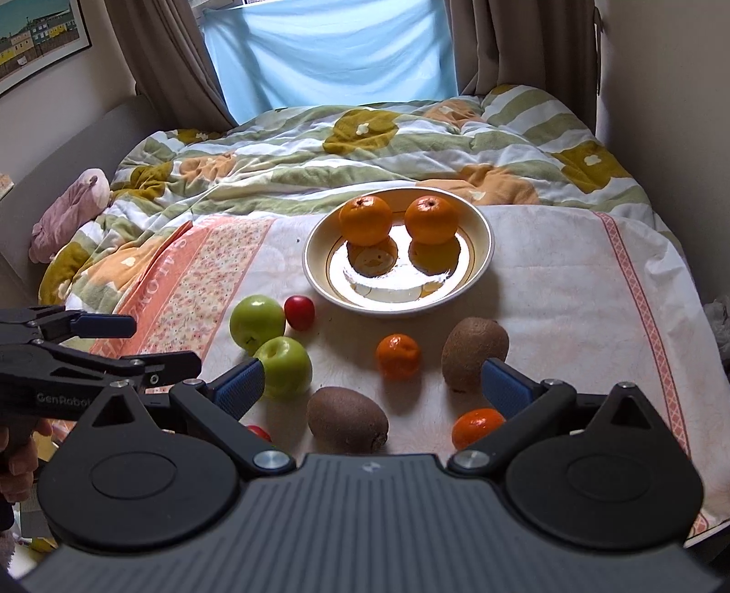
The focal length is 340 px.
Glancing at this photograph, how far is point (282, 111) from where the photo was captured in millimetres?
1282

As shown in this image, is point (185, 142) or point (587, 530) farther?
point (185, 142)

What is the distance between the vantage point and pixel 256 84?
57.93 inches

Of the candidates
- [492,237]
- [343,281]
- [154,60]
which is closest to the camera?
[492,237]

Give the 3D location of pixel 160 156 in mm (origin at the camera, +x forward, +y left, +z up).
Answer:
(1198, 901, 537)

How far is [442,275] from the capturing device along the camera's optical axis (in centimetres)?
34.5

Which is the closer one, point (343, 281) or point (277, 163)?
point (343, 281)

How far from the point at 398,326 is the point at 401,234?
0.13 metres

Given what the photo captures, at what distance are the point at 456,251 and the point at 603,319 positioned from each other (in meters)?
0.18

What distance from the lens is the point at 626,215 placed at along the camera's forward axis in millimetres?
550

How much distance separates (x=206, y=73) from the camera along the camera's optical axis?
1.31m

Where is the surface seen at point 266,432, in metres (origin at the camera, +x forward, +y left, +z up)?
(0.262, 0.088, -0.130)

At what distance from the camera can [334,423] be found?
8.97 inches

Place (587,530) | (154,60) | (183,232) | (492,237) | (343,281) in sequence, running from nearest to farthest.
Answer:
1. (587,530)
2. (492,237)
3. (343,281)
4. (183,232)
5. (154,60)

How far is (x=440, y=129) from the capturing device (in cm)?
90.7

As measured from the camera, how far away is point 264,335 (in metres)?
0.30

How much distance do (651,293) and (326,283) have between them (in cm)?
36.0

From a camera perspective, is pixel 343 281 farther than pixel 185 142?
No

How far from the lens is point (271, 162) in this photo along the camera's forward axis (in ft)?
3.40

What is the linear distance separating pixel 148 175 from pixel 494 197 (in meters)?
1.21

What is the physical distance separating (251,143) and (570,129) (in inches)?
45.56

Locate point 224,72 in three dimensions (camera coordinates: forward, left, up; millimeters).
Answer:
(1420, 755, 1090)

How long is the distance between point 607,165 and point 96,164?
183.6 cm
